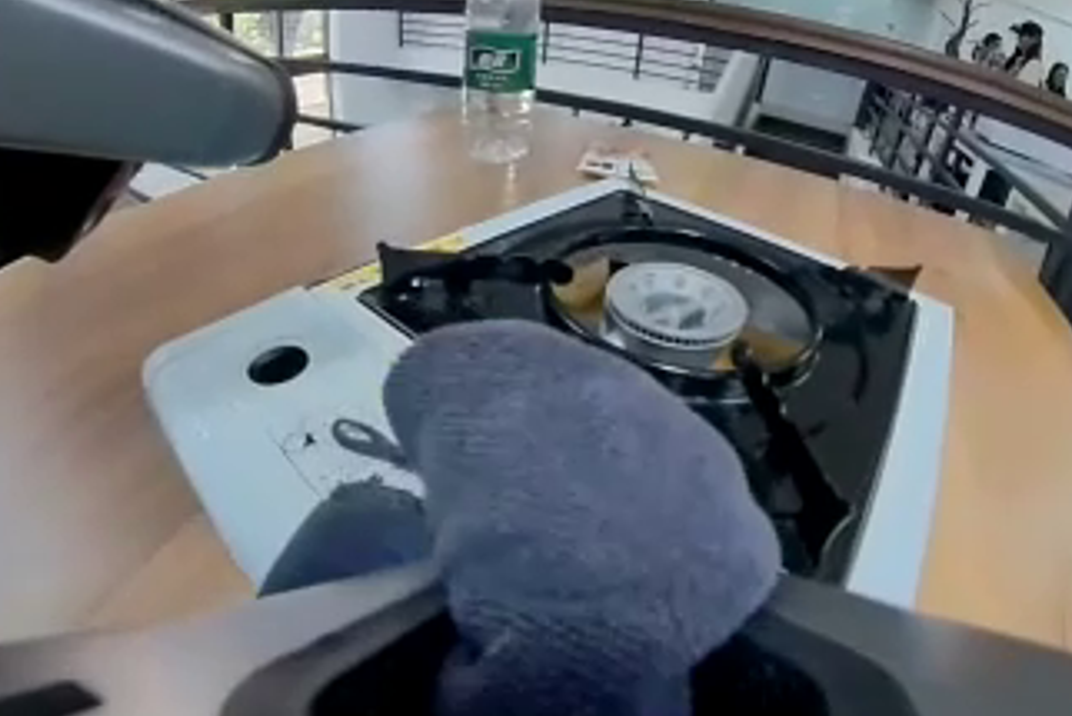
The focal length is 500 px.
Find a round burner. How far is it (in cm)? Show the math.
Pixel: (684, 301)
Edges: (603, 294), (740, 336)
Span in pixels = √((740 - 603)² + (336 - 294)²) = 143 px
Physical span ≈ 6.4 cm
Distance = focal length · physical span / span in pixels = 500 · 6.4 / 143 = 22.4 cm
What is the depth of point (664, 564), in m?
0.064
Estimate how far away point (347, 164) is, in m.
0.579
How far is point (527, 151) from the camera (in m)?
0.671
